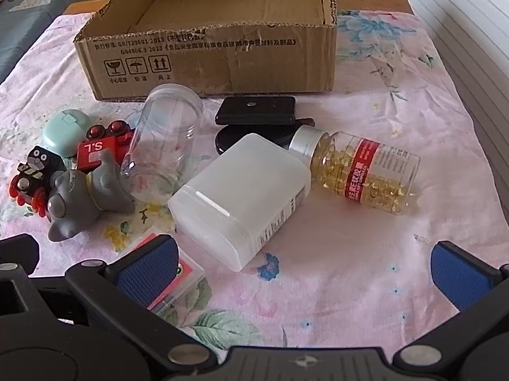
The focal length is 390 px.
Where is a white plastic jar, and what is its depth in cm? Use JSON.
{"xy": [241, 198], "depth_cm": 25.1}
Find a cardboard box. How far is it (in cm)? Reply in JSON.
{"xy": [218, 1], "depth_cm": 51.4}
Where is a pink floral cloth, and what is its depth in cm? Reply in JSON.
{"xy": [344, 275], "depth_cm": 25.8}
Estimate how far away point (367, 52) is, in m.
0.443
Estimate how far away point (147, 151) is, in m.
0.274
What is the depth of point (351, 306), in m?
0.241
